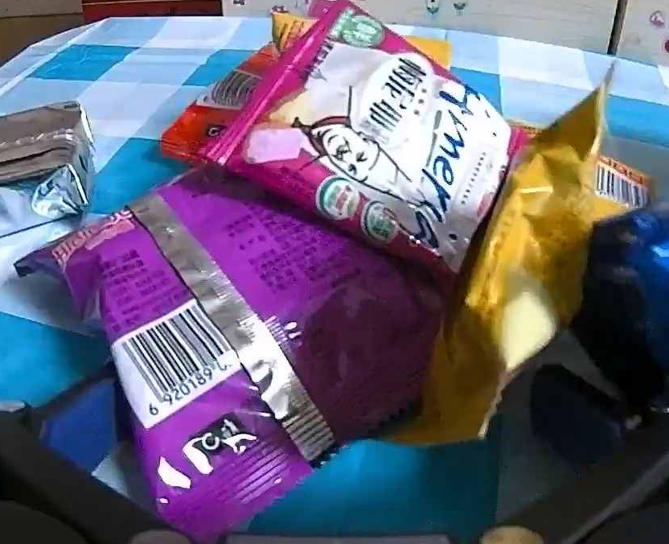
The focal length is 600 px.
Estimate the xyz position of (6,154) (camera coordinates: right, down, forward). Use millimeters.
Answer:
(-115, -39, 186)

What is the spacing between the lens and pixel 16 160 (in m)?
0.185

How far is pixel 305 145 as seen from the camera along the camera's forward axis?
14.7 cm

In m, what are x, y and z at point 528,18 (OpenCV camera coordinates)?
(0.125, -0.161, 0.345)

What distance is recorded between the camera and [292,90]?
0.151 metres

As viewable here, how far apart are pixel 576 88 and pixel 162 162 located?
22.2cm

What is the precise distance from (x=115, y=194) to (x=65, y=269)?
0.262 feet

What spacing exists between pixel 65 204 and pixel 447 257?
136 millimetres

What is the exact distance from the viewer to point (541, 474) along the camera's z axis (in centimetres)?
13.5

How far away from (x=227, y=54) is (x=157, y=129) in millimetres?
84

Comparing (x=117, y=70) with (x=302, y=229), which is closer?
(x=302, y=229)

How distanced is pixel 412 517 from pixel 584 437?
46mm

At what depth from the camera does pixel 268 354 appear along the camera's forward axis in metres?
0.130

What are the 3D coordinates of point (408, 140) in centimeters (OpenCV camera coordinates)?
(2.0, -3.5, 15.7)

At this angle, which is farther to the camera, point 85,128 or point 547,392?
point 85,128

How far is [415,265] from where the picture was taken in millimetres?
149

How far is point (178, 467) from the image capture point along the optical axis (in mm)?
118

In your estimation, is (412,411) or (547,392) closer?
(547,392)

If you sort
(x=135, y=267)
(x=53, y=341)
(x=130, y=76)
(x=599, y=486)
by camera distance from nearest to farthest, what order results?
(x=599, y=486)
(x=135, y=267)
(x=53, y=341)
(x=130, y=76)

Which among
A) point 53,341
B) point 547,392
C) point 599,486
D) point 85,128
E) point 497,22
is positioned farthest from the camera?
point 497,22

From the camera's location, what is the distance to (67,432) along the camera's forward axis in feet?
0.317

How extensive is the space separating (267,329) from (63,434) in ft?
0.172

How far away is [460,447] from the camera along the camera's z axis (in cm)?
14.2
